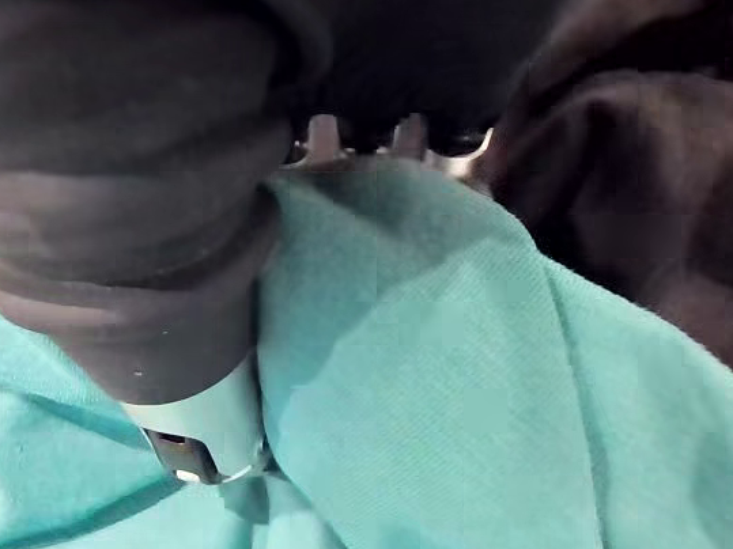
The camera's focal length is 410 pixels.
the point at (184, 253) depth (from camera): 2.1 in
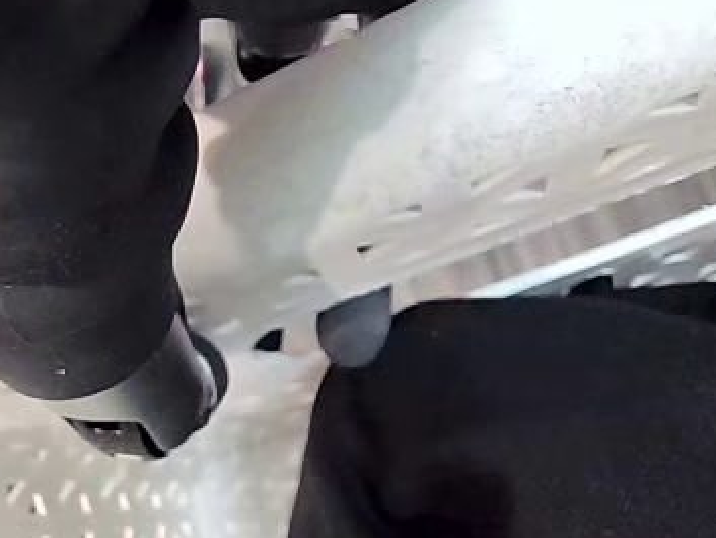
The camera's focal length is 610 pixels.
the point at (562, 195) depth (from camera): 4.1 in
